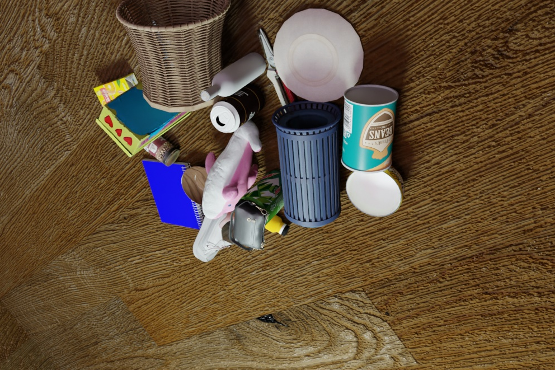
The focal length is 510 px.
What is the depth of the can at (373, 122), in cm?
99.7
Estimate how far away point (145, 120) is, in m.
1.165
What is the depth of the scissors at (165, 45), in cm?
121.7
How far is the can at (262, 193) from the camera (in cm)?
119.5
